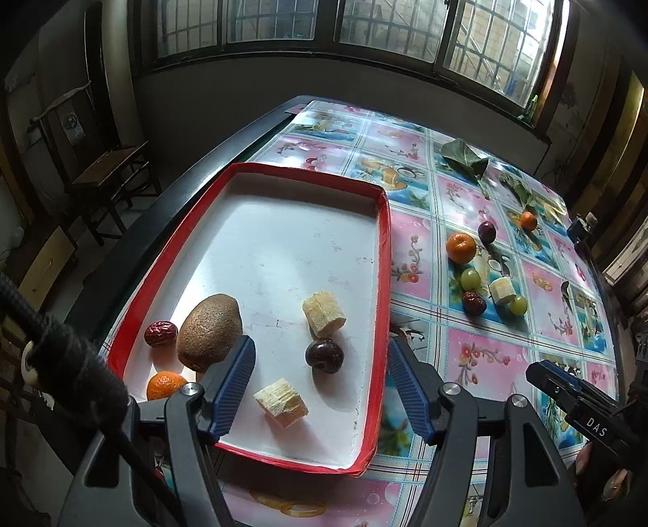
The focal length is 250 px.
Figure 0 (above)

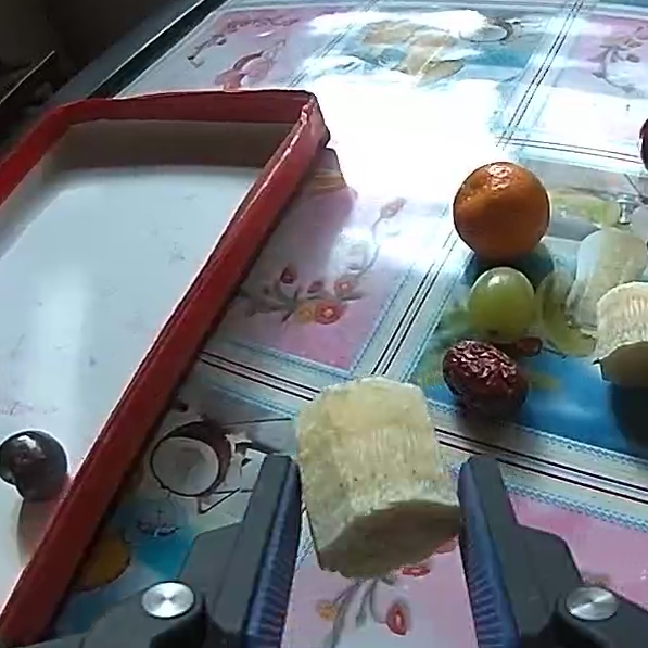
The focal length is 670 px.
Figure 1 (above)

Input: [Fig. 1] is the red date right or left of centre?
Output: Right
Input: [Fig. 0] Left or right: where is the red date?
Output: Left
